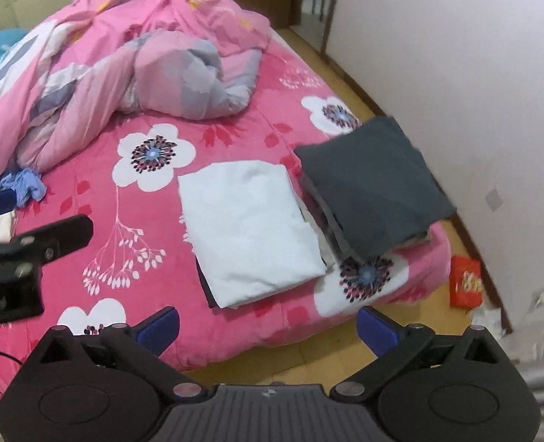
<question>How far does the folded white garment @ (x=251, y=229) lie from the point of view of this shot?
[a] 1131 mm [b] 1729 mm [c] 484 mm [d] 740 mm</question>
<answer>c</answer>
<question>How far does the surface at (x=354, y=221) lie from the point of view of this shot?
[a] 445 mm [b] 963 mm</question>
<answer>a</answer>
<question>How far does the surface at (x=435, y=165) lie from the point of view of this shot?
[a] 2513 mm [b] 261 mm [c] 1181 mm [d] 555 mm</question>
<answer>c</answer>
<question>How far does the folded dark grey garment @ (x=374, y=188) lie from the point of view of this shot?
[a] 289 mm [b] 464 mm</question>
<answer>b</answer>
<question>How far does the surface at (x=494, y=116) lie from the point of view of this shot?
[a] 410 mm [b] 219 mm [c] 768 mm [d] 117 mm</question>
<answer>c</answer>
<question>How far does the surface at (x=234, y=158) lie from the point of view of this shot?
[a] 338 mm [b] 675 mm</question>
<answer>b</answer>
